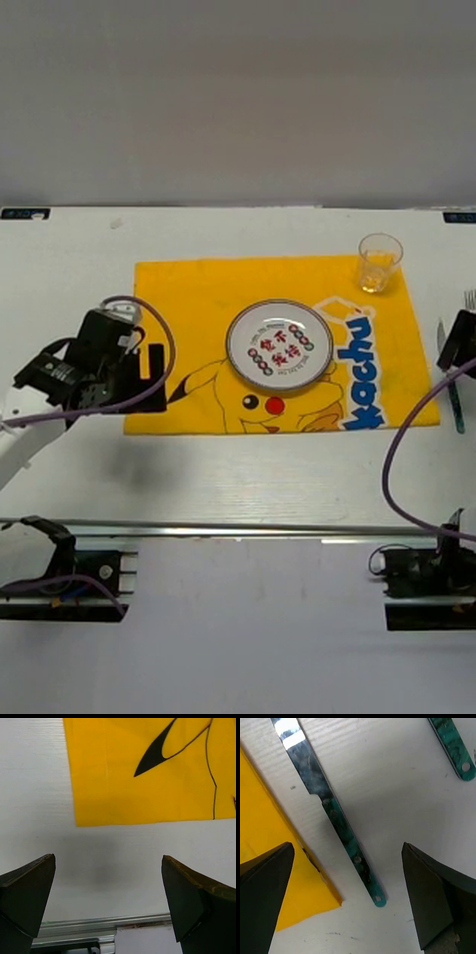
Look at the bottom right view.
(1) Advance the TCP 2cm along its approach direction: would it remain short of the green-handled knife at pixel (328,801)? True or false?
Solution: True
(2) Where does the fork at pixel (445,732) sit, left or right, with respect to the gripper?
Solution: right
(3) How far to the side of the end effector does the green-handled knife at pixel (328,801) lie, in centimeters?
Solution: 1.6 left
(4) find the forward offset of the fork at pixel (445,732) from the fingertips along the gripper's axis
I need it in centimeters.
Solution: 6.3
